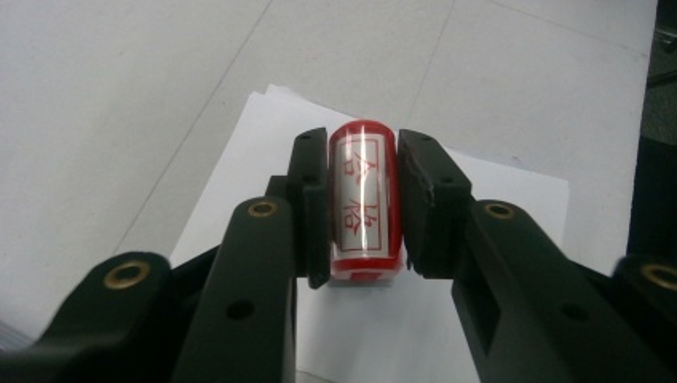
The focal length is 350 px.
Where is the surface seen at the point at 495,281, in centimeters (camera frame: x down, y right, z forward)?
(1.7, 3.0, 6.5)

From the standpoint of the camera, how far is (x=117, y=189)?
0.489 ft

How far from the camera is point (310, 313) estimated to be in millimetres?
135

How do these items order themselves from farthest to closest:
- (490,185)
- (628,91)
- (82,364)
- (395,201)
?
1. (628,91)
2. (490,185)
3. (395,201)
4. (82,364)

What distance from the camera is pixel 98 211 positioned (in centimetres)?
14.6

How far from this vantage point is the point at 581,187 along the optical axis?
157 mm

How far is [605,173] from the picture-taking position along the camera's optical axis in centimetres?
16.0

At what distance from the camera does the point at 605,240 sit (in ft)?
0.49

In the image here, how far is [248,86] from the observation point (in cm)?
16.7

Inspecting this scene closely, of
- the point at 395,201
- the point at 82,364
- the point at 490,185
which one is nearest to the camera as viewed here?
the point at 82,364

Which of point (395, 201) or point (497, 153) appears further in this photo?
point (497, 153)

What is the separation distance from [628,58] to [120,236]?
26.5 centimetres

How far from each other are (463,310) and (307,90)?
12.4 cm

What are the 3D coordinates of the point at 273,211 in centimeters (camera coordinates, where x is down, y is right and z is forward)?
(0.5, -1.4, 8.0)

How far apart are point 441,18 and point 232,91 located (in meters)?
0.12

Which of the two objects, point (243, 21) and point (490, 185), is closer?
point (490, 185)

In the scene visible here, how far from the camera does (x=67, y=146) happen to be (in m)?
0.15

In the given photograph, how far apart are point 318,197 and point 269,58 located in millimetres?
116

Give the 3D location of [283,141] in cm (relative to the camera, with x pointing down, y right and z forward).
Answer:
(-2.3, -2.4, 15.8)

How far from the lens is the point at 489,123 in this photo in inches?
6.54

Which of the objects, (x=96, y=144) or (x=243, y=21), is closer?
(x=96, y=144)

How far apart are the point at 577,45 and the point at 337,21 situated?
0.13 m

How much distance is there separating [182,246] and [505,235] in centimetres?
12.2
